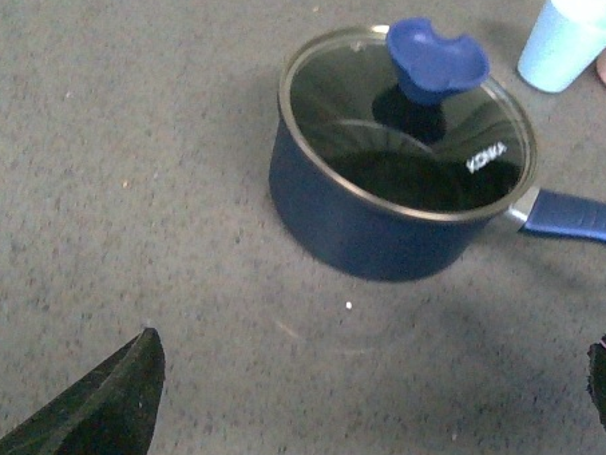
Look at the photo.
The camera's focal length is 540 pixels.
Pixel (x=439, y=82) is 120 millimetres above the table.
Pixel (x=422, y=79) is 121 millimetres above the table.
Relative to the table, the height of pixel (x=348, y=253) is 28 millimetres.
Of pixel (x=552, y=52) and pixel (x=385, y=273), pixel (x=552, y=52) is higher.
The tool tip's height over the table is 193 millimetres.
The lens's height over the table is 283 millimetres.
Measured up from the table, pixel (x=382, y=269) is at 21 millimetres.
